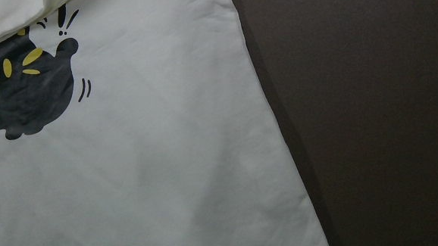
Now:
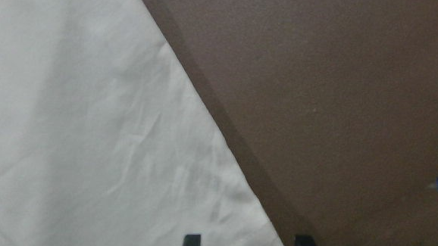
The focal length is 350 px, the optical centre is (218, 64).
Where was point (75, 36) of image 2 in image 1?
[229, 165]
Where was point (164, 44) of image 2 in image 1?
[305, 197]
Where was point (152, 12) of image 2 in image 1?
[296, 161]
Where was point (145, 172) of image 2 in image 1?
out of view
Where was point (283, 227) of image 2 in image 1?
out of view
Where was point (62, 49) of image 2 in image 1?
[218, 173]
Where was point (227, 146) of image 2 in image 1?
out of view
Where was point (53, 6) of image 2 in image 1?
[212, 132]
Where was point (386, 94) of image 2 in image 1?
out of view
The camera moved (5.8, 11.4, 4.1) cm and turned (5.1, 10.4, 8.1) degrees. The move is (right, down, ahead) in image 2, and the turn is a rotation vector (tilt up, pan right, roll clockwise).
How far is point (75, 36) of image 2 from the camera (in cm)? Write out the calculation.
In image 1: (229, 165)
Lens distortion: small
Corrected for the turn = (229, 165) rotated by (-5.1, -10.4, -8.1) degrees = (182, 202)
Disparity in y = 202 - 36 = 166 px
Pixels from centre = 202 - 64 = 138 px
Depth = (focal length * move down - pixels from centre * move ahead) / disparity = (350 * 11.4 - 138 * 4.1) / 166 = (3990 - 565.8) / 166 = 3424.2 / 166 = 20.6 cm
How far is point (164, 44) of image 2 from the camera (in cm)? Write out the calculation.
In image 1: (305, 197)
Lens distortion: small
Corrected for the turn = (305, 197) rotated by (-5.1, -10.4, -8.1) degrees = (262, 219)
Disparity in y = 219 - 44 = 175 px
Pixels from centre = 219 - 64 = 155 px
Depth = (focal length * move down - pixels from centre * move ahead) / disparity = (350 * 11.4 - 155 * 4.1) / 175 = (3990 - 635.5) / 175 = 3354.5 / 175 = 19.2 cm
